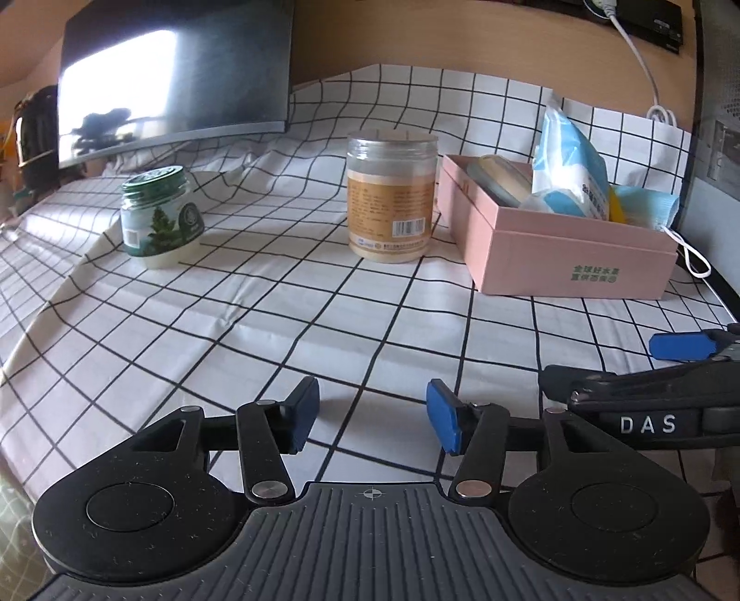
- Euclidean the pink box at x=569, y=259–the green-lidded jar at x=160, y=211: 35.1cm
- distance the orange label at x=393, y=194 to the dark monitor at x=176, y=70: 45.1cm
- the orange label physical width: 7.2cm
